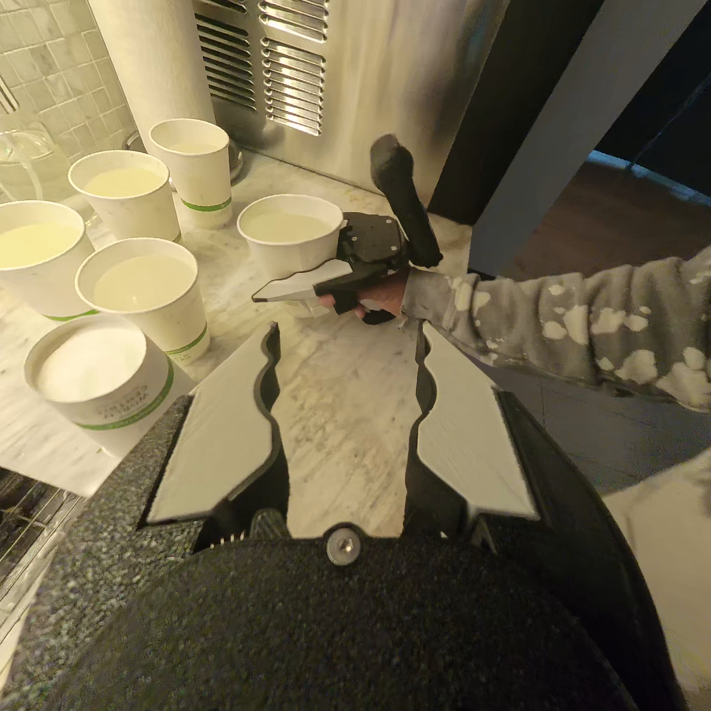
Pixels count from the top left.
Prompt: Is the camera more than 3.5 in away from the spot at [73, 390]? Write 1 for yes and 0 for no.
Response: 1

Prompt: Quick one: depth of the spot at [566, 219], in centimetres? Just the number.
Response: 242.1

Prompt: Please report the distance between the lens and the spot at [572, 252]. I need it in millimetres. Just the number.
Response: 2177

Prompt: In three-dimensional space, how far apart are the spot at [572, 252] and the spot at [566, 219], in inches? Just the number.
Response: 17.6

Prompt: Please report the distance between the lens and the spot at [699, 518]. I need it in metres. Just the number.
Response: 0.148

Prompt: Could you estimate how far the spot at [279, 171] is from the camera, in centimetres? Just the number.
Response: 55.8

